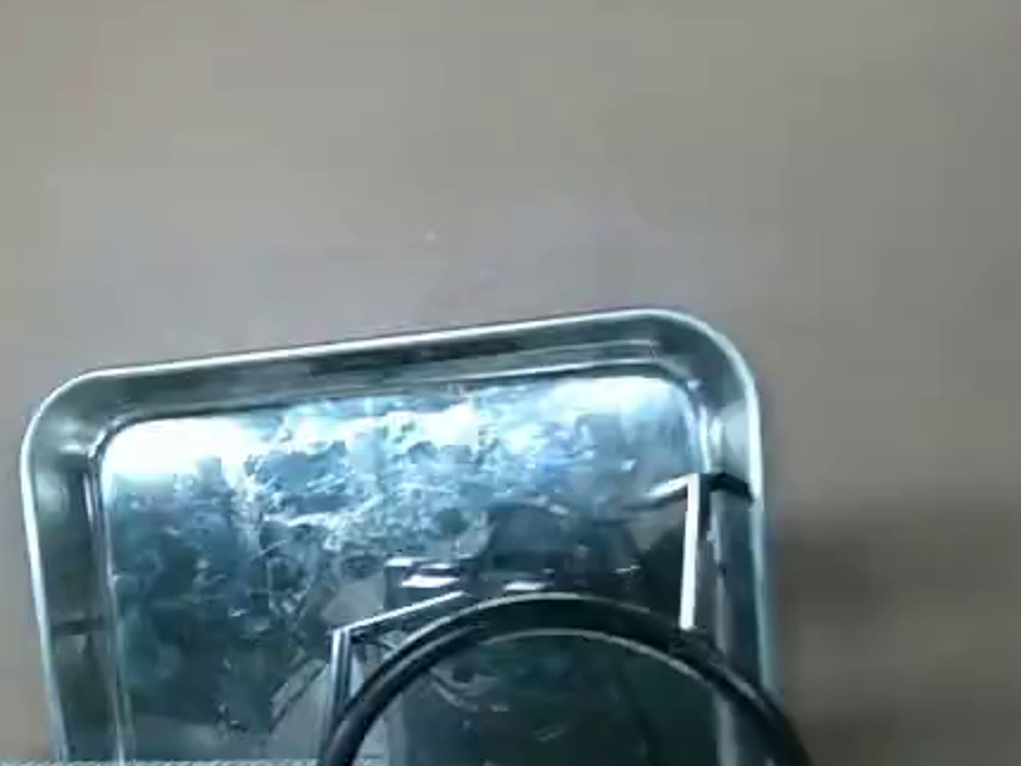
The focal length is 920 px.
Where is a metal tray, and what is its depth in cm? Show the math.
Location: (241, 517)
Edge pixels: (35, 582), (763, 498)
Size in the image = sqrt((763 - 35)^2 + (582 - 498)^2) = 733 px
Physical size ≈ 20.6 cm
Depth = focal length * physical size / size in the image = 920 * 20.6 / 733 = 25.9 cm
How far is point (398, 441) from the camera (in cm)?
26.6
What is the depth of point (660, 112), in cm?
25.0
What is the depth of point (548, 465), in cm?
25.9
